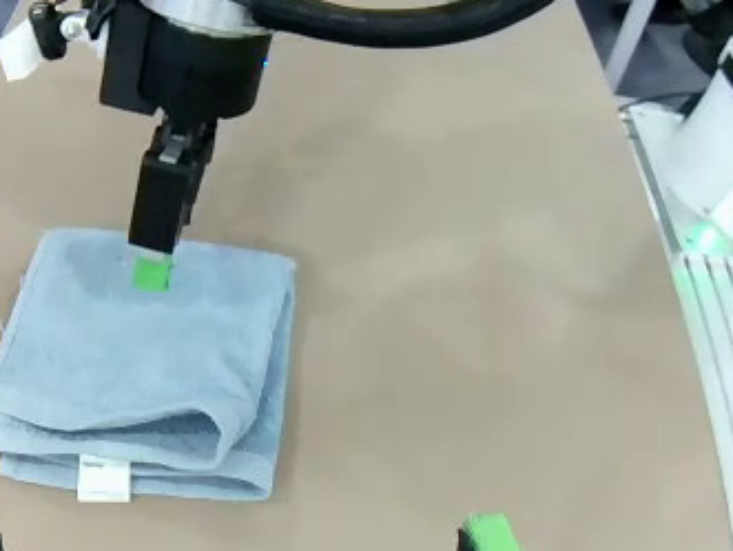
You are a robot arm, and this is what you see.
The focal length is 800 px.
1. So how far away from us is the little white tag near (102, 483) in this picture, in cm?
~44.3 centimetres.
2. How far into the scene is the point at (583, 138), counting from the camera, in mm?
~727 millimetres.
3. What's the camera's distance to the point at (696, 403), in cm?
~56.4 centimetres.
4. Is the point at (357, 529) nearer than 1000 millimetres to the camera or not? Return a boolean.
True
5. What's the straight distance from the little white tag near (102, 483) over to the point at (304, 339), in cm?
~16.6 centimetres.
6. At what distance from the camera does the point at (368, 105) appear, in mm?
~699 millimetres.
